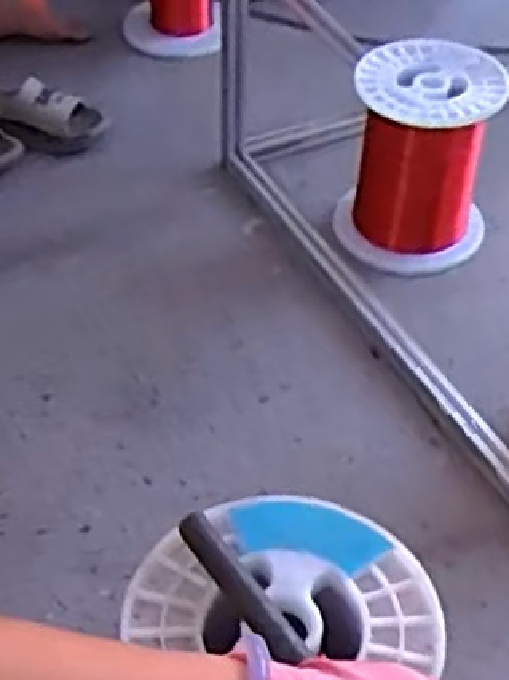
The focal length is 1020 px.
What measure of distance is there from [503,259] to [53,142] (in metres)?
0.71

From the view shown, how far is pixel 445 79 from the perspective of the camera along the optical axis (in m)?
1.36

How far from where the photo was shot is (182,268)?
4.659ft

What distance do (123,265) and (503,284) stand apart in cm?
51.8

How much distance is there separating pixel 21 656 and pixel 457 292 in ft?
3.65

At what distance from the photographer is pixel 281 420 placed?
1.24m

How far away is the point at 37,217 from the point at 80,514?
0.54m

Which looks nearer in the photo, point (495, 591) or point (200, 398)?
point (495, 591)

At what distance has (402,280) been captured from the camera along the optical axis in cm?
142.0

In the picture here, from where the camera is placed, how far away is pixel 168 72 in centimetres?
179.2

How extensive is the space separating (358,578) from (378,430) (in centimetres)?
65.9

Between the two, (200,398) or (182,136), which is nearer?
(200,398)

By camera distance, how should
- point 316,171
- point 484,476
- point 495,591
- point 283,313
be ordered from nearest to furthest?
point 495,591 → point 484,476 → point 283,313 → point 316,171

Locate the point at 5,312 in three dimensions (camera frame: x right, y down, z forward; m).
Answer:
(-0.323, -0.034, 1.327)

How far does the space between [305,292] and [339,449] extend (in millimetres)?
257

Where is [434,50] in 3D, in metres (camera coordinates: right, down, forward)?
(0.239, -0.381, 1.410)

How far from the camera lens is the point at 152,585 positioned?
55.8cm

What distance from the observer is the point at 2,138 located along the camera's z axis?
5.225ft

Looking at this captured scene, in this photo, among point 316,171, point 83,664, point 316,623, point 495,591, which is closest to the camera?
point 83,664

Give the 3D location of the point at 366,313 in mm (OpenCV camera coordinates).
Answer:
(144, -32, 1328)

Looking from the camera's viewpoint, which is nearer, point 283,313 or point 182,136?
point 283,313

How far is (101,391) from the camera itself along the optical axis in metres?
1.26

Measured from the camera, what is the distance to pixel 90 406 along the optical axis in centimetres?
124.5
